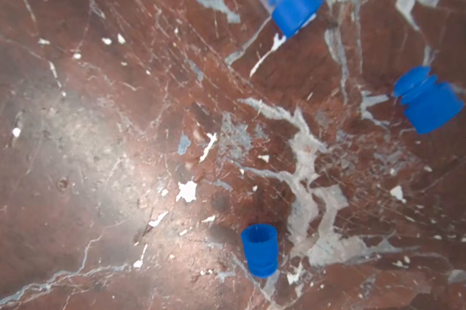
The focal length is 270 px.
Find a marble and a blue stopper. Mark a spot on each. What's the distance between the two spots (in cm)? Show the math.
Marble: at (71, 83), depth ≈ 11.8 cm
Blue stopper: at (259, 235), depth ≈ 12.2 cm
Offset across the image ≈ 10.3 cm
Depth offset = 12.2 - 11.8 = 0.4 cm
Distance = √(offset across the image² + depth offset²) = √(10.3² + 0.4²) = 10.3 cm
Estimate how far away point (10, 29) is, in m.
0.114
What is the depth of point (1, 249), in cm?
14.4
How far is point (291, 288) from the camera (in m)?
0.139
